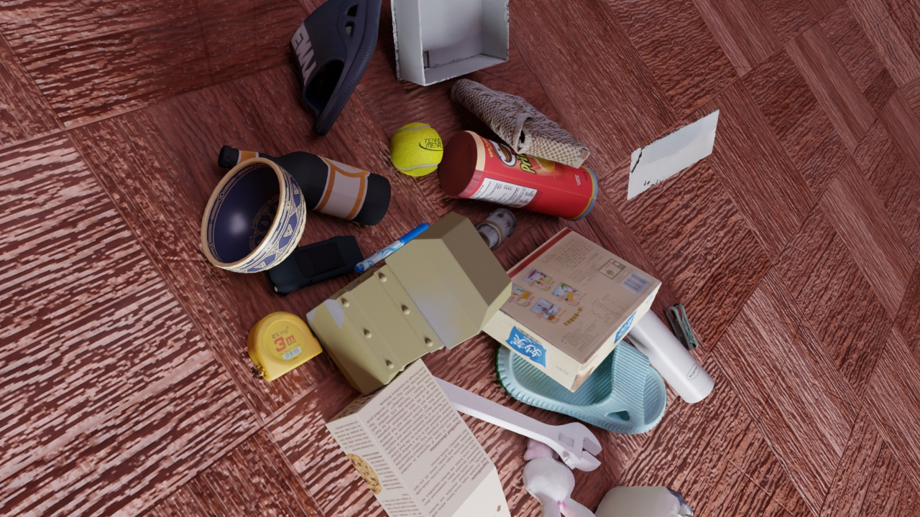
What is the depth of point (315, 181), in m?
0.683
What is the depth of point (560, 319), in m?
0.804
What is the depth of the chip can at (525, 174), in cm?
89.2
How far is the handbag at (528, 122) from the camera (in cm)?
89.3
